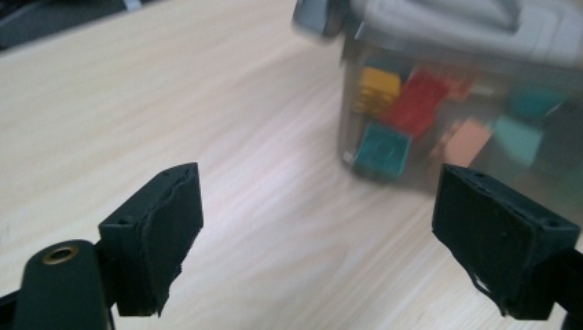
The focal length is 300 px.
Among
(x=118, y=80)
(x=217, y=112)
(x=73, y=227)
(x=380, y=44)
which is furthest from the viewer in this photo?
(x=118, y=80)

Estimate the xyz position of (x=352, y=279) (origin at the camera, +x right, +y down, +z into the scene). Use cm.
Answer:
(4.0, 7.4, 19.2)

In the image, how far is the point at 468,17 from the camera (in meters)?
0.330

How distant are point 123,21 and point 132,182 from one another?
22.6 cm

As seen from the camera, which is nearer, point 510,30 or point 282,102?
point 282,102

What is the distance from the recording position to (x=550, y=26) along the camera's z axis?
324 mm

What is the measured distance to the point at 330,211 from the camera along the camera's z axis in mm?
217

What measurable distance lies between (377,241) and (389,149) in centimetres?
6.4

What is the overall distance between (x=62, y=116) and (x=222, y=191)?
17.1 cm

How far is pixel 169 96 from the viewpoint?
10.93 inches

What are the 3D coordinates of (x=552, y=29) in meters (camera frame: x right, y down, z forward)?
(0.282, -0.147, 0.321)

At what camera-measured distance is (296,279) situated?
0.191 metres

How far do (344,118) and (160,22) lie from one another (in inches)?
10.86

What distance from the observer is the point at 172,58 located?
0.308m

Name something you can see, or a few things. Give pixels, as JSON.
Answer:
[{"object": "bin wall", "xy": [468, 129]}]

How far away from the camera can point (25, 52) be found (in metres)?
0.313

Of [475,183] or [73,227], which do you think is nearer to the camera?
[475,183]

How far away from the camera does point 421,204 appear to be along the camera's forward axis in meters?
0.220
